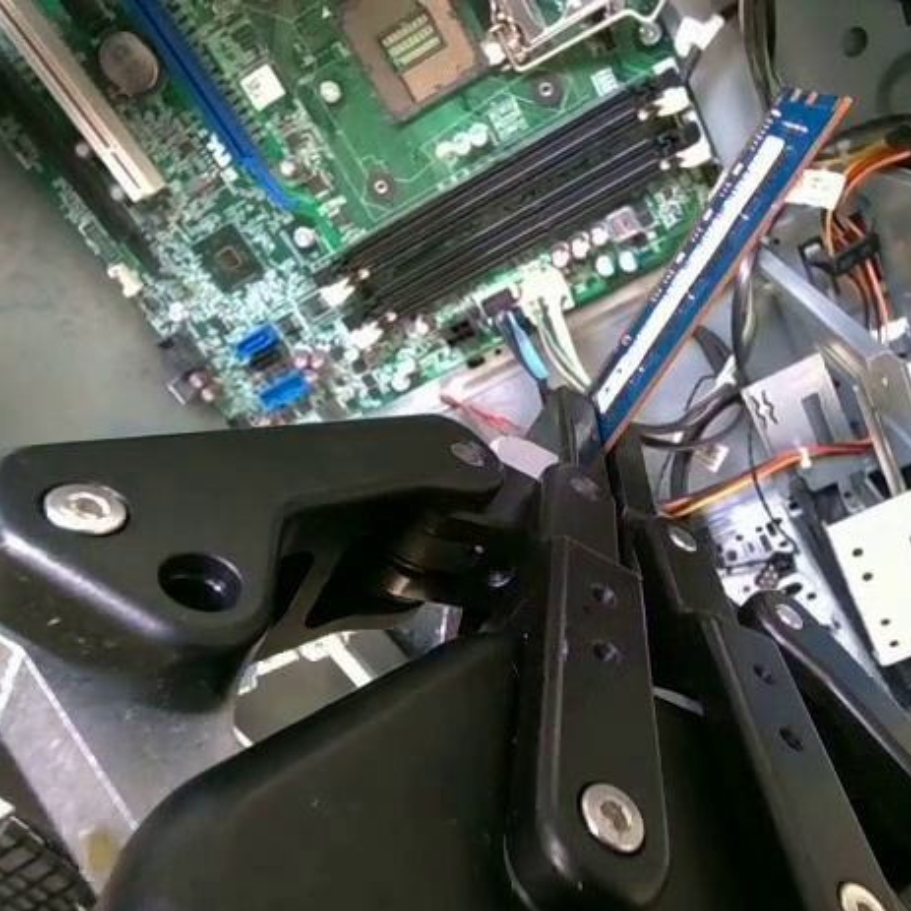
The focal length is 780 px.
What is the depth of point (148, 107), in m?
0.296
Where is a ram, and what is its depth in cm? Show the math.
Position in the image: (709, 244)
Edges: (598, 420), (816, 95)
Span in the image = sqrt((816 - 598)**2 + (420 - 95)**2) = 391 px
Actual span ~ 7.0 cm
Distance = focal length * actual span / span in the image = 780 * 7.0 / 391 = 14.0 cm
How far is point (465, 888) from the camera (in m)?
0.060
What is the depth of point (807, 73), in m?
0.304
